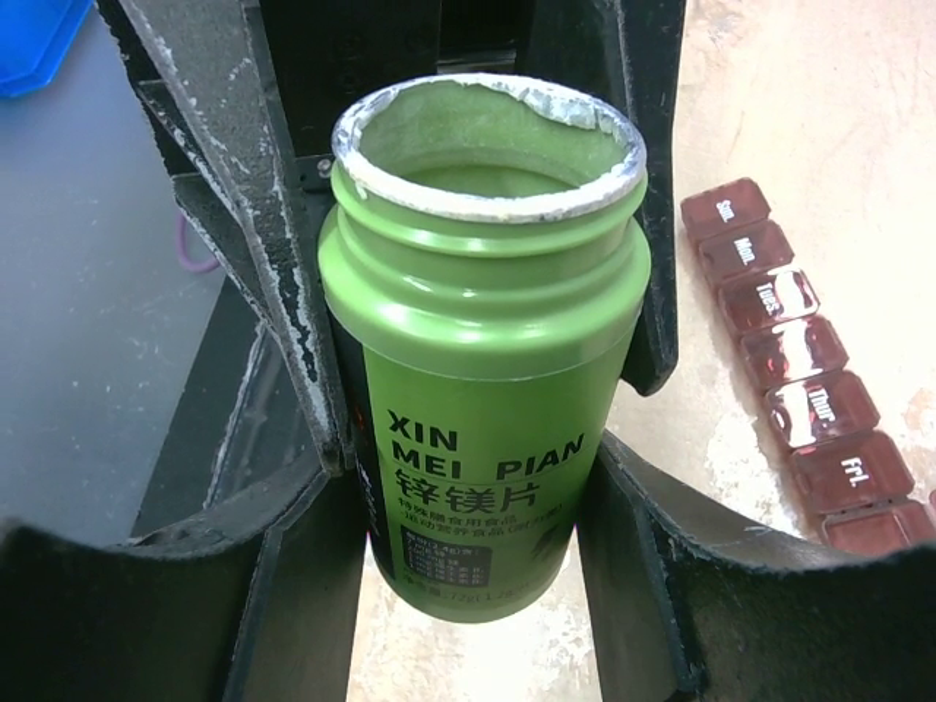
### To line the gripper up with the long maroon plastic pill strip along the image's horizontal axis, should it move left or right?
Right.

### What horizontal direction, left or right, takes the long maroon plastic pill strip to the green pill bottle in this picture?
Left.

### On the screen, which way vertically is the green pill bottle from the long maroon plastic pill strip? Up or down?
Up.

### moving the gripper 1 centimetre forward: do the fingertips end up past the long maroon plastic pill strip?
No.

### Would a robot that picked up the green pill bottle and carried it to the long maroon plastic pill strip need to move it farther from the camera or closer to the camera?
Farther.

